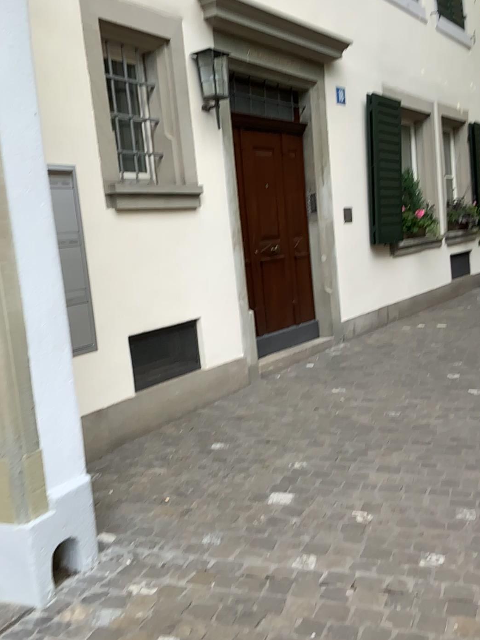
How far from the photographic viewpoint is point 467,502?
325cm

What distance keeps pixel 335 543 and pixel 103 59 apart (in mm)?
3189

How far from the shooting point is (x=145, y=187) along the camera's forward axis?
4646 mm

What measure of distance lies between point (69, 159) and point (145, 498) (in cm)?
187

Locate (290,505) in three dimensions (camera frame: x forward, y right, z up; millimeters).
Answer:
(3331, 227, -833)

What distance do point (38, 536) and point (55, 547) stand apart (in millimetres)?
225

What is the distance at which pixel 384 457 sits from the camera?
154 inches

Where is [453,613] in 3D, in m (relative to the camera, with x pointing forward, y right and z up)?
(2.37, 0.68, -0.93)

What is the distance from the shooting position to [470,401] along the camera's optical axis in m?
4.85

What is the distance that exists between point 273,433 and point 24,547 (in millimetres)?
2102

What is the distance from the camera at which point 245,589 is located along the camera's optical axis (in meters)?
2.60

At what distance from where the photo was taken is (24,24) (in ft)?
8.89

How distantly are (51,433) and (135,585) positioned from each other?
0.63 meters

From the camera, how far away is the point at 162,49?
4.95 m

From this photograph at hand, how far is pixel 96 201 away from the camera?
13.7ft

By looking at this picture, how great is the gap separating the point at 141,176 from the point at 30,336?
7.47 feet

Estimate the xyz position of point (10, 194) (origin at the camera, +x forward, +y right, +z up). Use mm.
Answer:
(2572, -805, 440)

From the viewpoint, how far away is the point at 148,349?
476 centimetres
